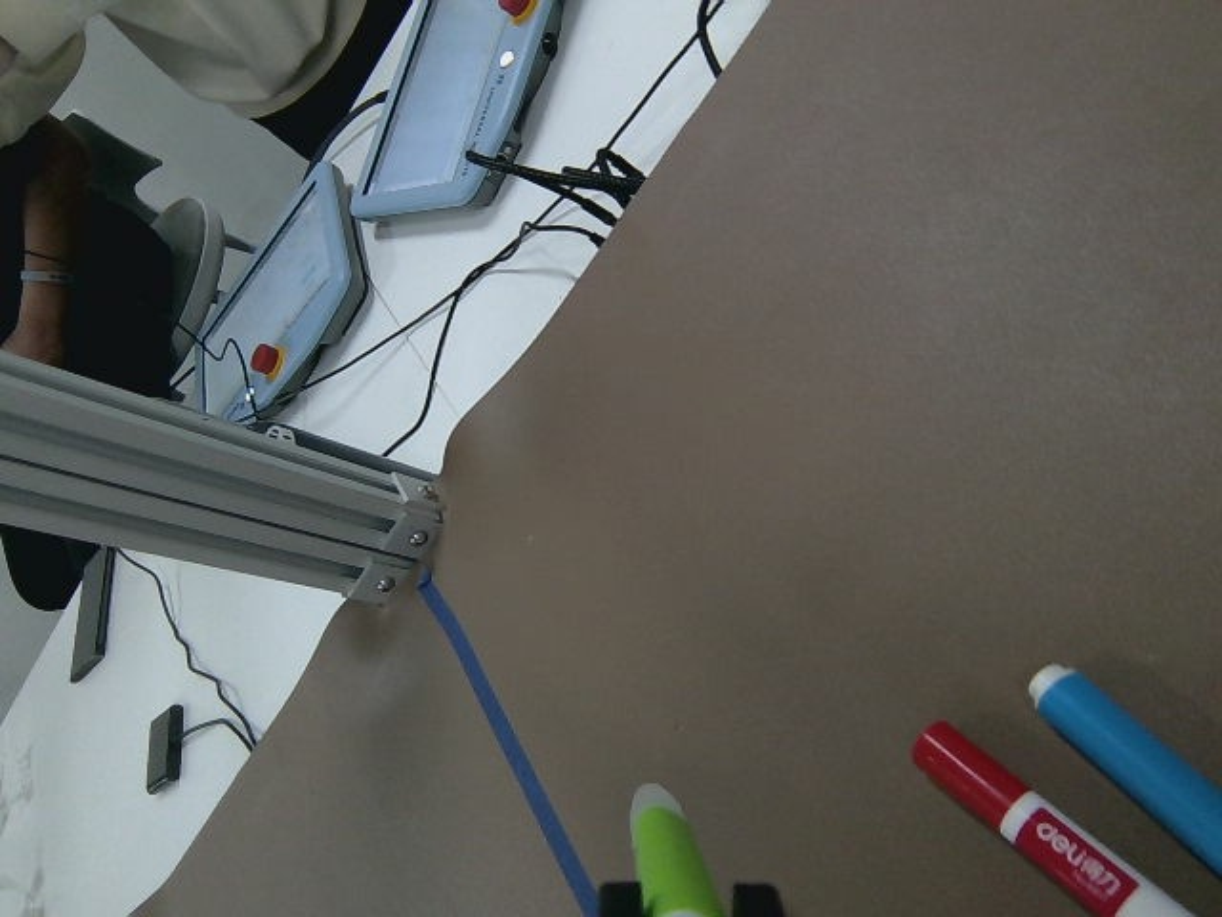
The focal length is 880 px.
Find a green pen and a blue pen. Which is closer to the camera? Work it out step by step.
Green pen: pixel (676, 883), depth ≈ 16.1 cm
Blue pen: pixel (1169, 788), depth ≈ 19.8 cm
Depths: 16.1 < 19.8
Closer to the camera: green pen
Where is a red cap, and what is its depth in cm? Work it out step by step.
Pixel: (961, 768)
Opposite edges: (920, 735), (1009, 807)
Span in pixels = sqrt((1009 - 920)^2 + (807 - 735)^2) = 114 px
Physical span ≈ 2.9 cm
Depth = focal length * physical span / span in pixels = 880 * 2.9 / 114 = 22.4 cm
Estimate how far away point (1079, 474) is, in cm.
24.1
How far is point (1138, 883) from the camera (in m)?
0.20
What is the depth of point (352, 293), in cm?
78.3
